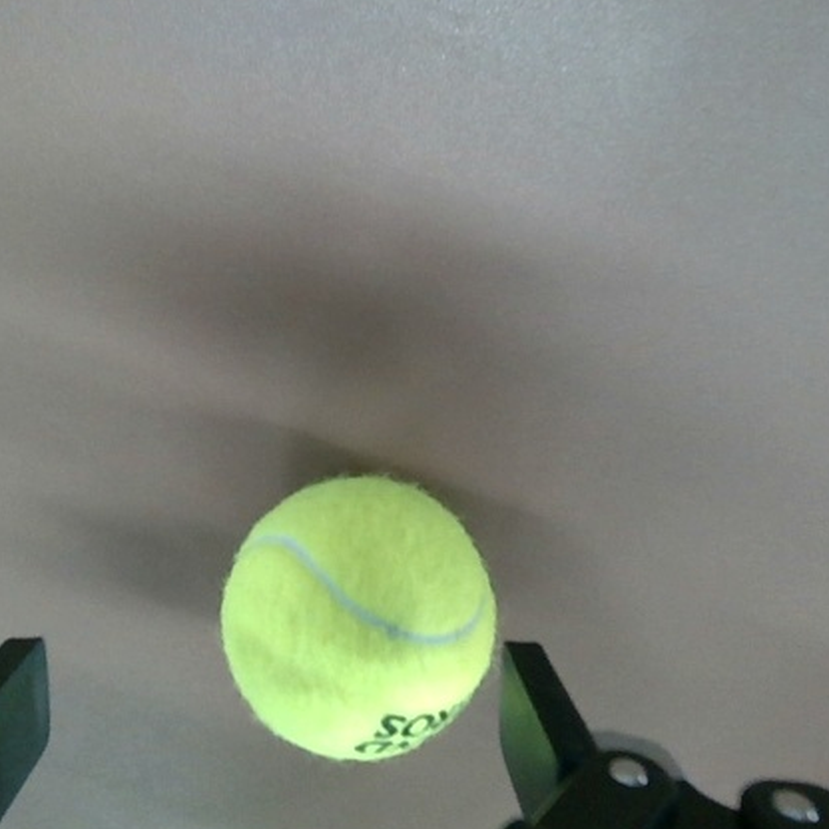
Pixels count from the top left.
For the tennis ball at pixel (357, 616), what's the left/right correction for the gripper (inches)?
Approximately 0.6 in to the right.

